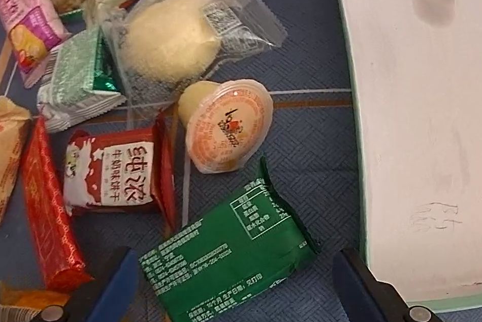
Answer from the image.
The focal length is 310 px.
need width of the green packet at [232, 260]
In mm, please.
41 millimeters
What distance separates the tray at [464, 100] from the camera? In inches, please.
5.3 inches
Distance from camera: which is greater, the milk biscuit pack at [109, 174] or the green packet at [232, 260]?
The milk biscuit pack
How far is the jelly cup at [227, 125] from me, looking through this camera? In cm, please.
14.0 centimeters
